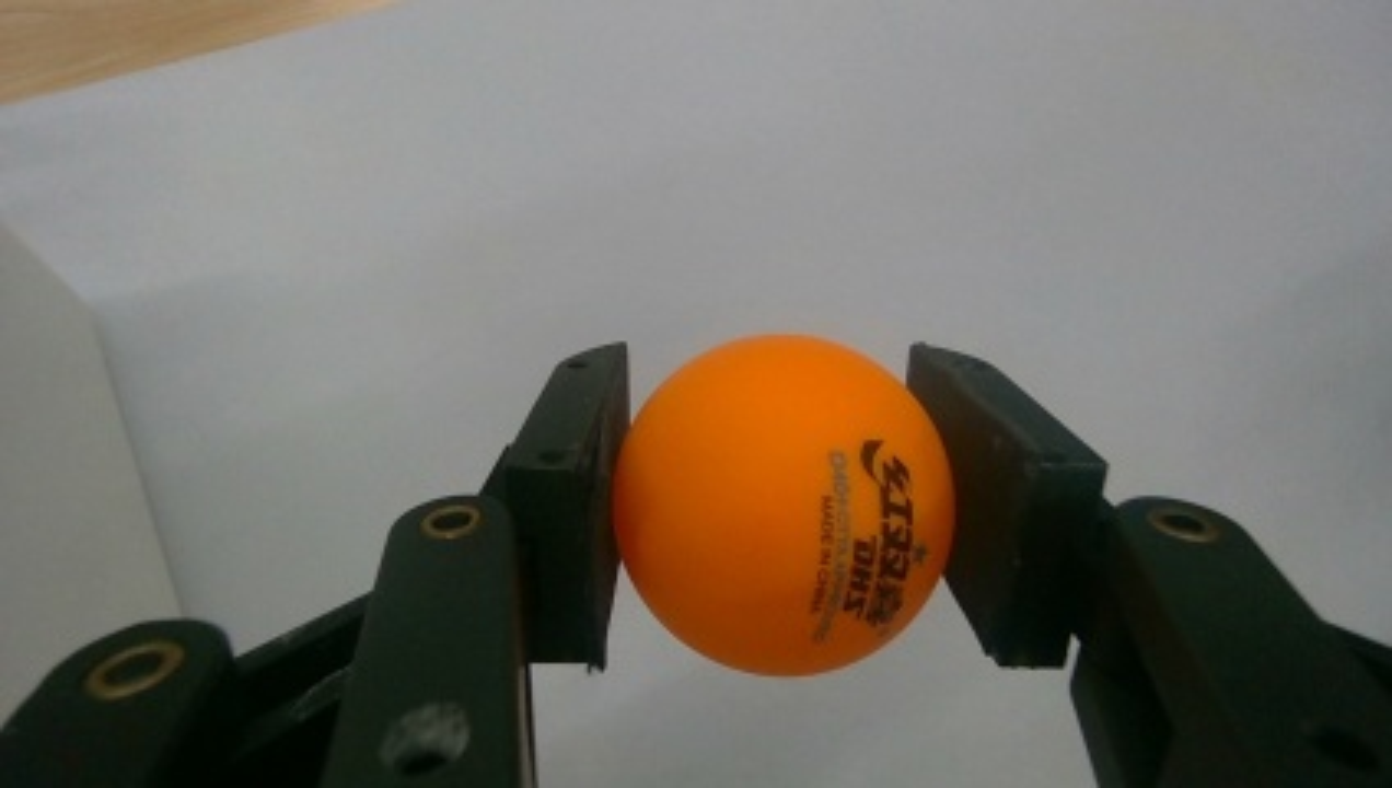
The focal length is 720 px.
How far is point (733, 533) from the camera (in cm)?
8.1
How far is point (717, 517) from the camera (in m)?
0.081
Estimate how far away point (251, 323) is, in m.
0.220
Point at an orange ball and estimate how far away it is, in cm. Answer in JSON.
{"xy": [786, 477], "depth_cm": 8.1}
